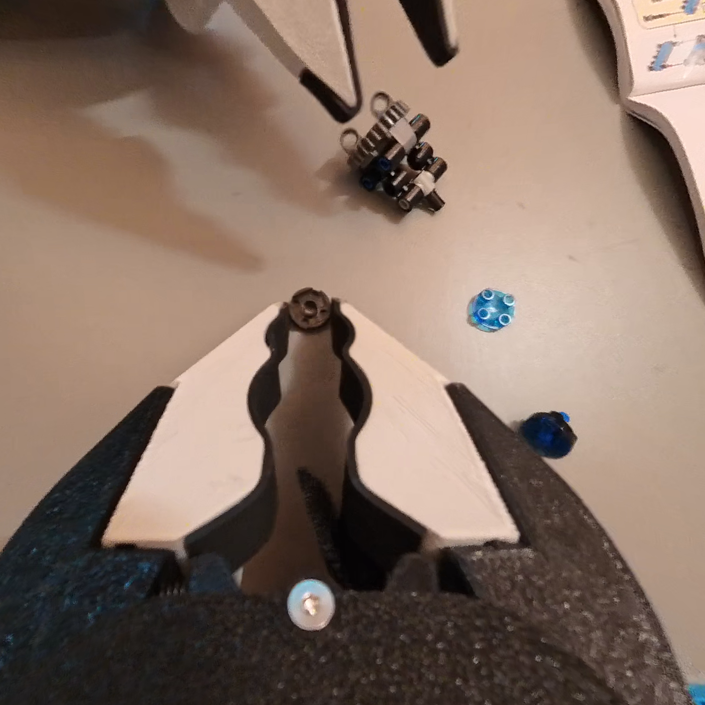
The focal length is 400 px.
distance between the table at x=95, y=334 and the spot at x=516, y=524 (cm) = 15.1
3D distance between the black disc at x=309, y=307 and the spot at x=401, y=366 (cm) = 5.7
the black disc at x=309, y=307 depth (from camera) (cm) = 14.7
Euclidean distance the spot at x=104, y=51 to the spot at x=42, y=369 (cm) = 14.5
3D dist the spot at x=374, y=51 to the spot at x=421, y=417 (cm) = 17.6
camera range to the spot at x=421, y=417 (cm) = 8.7
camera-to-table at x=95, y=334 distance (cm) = 14.5
